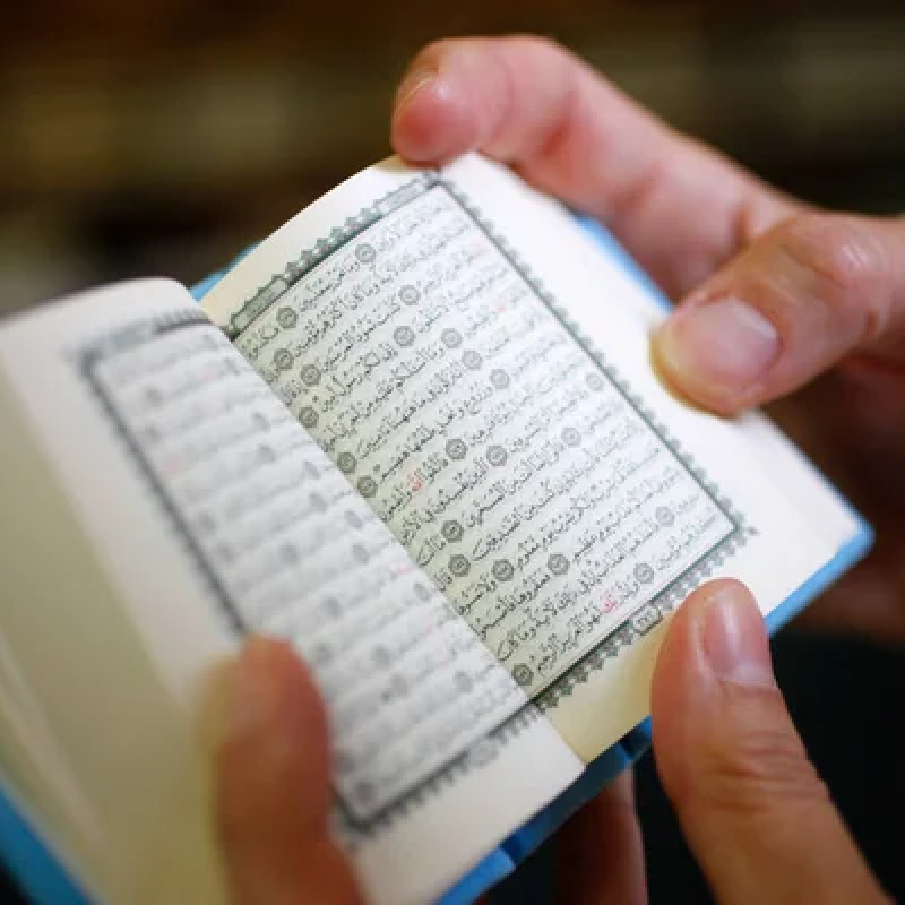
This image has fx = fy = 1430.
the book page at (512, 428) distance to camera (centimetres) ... 22.5
